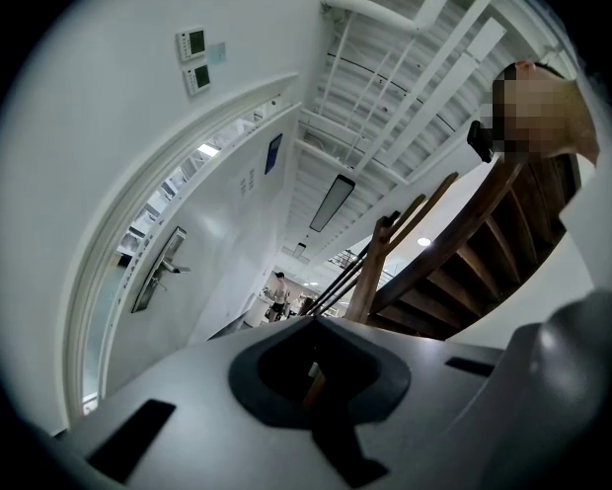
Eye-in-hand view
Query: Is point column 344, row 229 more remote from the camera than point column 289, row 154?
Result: Yes.
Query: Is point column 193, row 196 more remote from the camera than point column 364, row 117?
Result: No.
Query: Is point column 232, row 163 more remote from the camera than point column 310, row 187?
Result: No.
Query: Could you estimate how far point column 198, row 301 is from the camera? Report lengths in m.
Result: 0.924 m.
